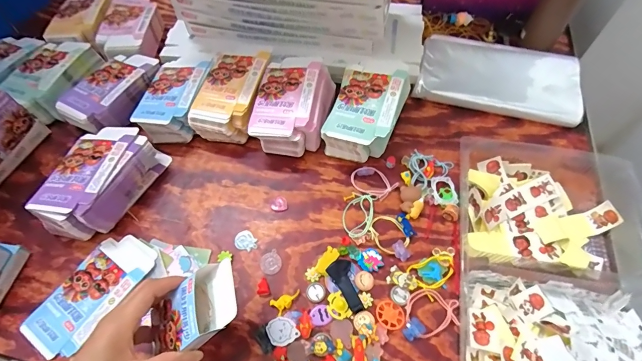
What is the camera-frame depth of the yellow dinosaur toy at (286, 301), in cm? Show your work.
Edge pixels: (275, 308), (299, 289)
Real size parallel to the image plane ≈ 3.7 cm
Apparent size = √((299 − 275)² + (308 − 289)²) = 31 px
Focal length ≈ 350 px
Distance from the camera = focal length × real size ÷ apparent size = 350 × 3.7 ÷ 31 = 41.8 cm
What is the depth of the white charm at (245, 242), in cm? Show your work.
Edge pixels: (234, 240), (257, 240)
Real size parallel to the image plane ≈ 3.1 cm
Apparent size = 257 − 234 = 23 px
Distance from the camera = focal length × real size ÷ apparent size = 350 × 3.1 ÷ 23 = 47.2 cm
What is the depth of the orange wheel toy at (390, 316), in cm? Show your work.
Edge pixels: (389, 299), (389, 330)
Real size parallel to the image plane ≈ 3.6 cm
Apparent size = 330 − 299 = 31 px
Distance from the camera = focal length × real size ÷ apparent size = 350 × 3.6 ÷ 31 = 40.6 cm
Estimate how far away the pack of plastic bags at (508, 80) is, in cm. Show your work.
Edge pixels: (420, 65), (582, 95)
Real size parallel to the image plane ≈ 27.2 cm
Apparent size = √((582 − 420)² + (95 − 65)²) = 165 px
Distance from the camera = focal length × real size ÷ apparent size = 350 × 27.2 ÷ 165 = 57.7 cm
